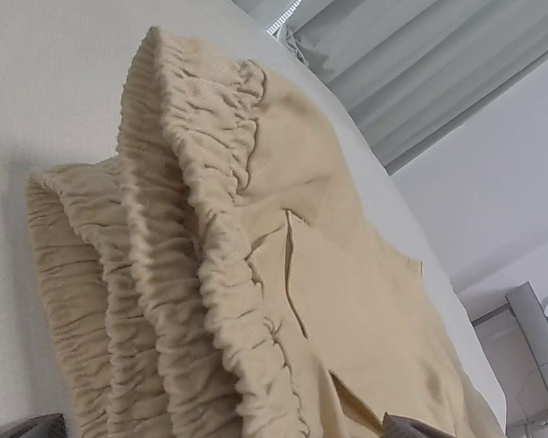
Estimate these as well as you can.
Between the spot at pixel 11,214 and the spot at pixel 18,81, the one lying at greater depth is the spot at pixel 18,81.
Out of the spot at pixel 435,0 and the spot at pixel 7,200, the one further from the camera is the spot at pixel 435,0.
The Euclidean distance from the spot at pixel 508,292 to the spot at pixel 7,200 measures 2586 mm.
